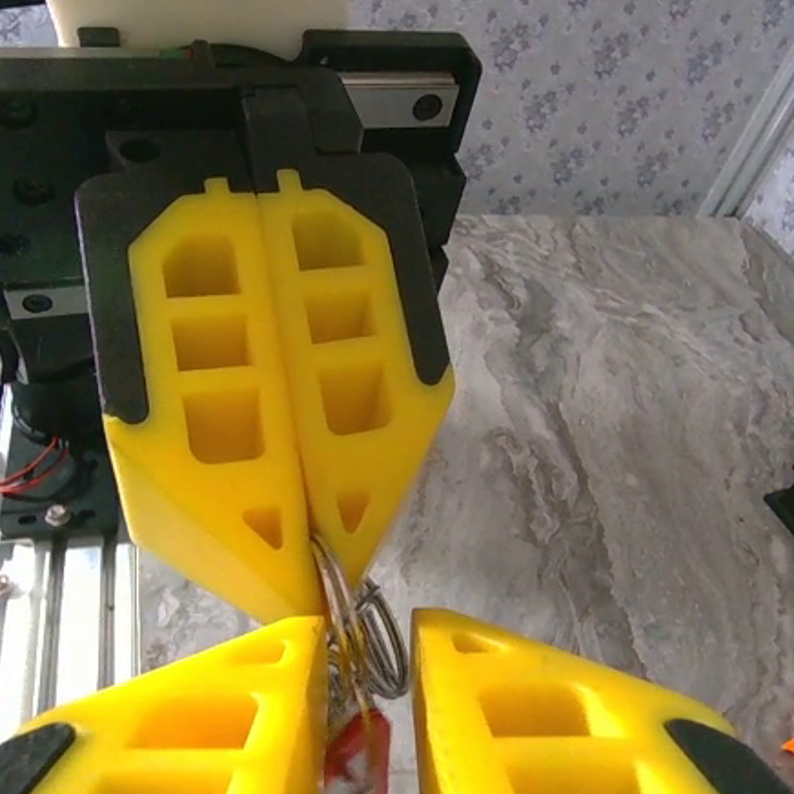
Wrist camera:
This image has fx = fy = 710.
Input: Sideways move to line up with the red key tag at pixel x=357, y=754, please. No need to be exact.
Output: left: 2 mm
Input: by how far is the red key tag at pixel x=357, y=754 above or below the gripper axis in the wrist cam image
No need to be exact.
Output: down: 16 mm
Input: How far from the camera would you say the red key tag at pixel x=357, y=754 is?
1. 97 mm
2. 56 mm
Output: 1.
